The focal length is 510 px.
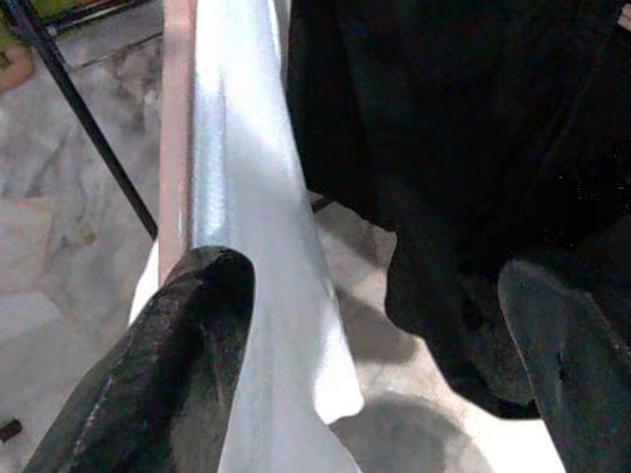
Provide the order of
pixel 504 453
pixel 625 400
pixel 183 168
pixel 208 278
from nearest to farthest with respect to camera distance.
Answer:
pixel 625 400 → pixel 208 278 → pixel 183 168 → pixel 504 453

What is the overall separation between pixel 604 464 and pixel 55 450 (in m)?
0.067

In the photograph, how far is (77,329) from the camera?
87.2cm

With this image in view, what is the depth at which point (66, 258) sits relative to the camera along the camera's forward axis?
92.8 centimetres

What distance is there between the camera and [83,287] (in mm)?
902

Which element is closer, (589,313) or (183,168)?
(589,313)

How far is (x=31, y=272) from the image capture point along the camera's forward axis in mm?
919

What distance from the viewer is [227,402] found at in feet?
0.284

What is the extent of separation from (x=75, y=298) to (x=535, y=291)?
0.935 m

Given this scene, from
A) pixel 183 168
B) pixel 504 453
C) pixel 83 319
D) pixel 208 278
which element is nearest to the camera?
pixel 208 278

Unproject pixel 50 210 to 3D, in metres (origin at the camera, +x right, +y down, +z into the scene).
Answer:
(-0.495, -0.049, 0.972)

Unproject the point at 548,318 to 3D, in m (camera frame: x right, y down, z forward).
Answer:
(0.037, 0.013, 0.079)

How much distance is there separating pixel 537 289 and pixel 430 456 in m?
0.682

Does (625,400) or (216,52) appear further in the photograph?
(216,52)

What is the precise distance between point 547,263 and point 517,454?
2.339 ft

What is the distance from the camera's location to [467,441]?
0.693 metres

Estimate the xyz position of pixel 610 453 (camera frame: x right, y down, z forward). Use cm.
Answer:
(3.9, 2.8, 6.4)

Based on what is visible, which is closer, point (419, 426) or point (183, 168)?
point (183, 168)

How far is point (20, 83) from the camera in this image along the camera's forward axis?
111.7 cm

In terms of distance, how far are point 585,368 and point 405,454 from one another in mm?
684

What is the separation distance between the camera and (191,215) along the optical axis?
12.8cm

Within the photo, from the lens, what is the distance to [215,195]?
0.444ft

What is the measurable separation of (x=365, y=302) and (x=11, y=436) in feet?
1.906
